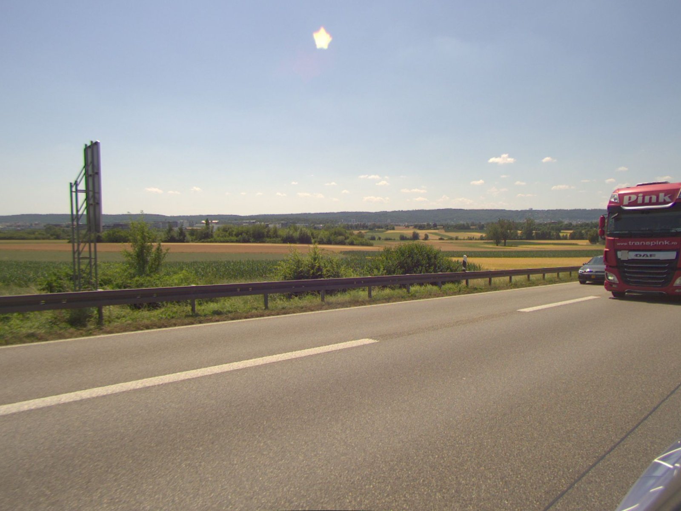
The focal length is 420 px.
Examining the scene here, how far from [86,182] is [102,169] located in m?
0.89

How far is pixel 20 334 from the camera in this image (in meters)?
7.15

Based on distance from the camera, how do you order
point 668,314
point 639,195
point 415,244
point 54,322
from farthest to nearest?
point 415,244 → point 639,195 → point 668,314 → point 54,322

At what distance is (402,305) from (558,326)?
4.25 metres

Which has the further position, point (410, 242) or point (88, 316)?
point (410, 242)

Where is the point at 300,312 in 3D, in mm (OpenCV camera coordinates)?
(-994, 1363, 10420)

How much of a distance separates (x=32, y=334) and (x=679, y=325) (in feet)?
40.8

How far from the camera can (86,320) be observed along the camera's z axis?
817 centimetres

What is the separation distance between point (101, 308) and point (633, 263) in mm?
15957

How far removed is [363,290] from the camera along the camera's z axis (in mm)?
15660

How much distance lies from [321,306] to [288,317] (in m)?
1.98

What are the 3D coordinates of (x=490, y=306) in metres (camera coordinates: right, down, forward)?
(4.19, 1.37, 11.94)

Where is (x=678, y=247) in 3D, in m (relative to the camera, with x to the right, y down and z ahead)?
(10.57, -0.24, 13.54)

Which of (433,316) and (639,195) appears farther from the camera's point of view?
(639,195)

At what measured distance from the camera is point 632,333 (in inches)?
317

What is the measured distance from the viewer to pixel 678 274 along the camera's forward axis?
13.5 metres

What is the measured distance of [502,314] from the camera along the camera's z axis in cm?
1034

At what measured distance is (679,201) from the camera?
13.7 m

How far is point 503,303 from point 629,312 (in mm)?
3007

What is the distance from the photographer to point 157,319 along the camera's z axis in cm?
867

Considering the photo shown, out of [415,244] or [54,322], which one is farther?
[415,244]

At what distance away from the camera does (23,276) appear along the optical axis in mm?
36015

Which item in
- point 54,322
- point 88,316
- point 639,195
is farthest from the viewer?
point 639,195
